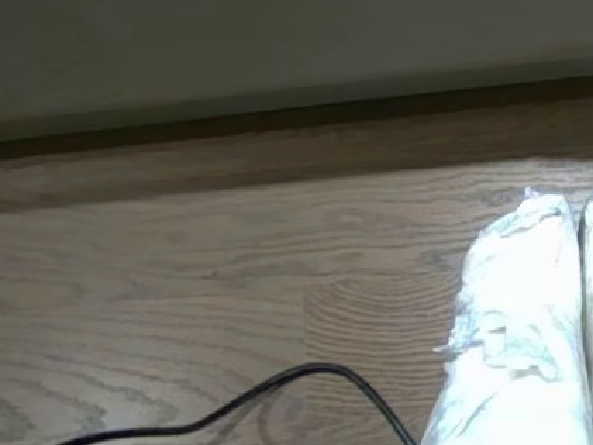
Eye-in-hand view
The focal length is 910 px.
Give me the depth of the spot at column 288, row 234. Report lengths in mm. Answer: 931
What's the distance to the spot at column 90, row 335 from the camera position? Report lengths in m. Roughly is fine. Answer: 0.96
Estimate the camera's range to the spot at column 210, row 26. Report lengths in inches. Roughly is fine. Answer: 30
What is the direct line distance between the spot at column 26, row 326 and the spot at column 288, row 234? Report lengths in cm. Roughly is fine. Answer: 28
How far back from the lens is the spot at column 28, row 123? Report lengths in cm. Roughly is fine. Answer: 96
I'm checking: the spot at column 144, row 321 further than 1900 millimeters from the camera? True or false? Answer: False
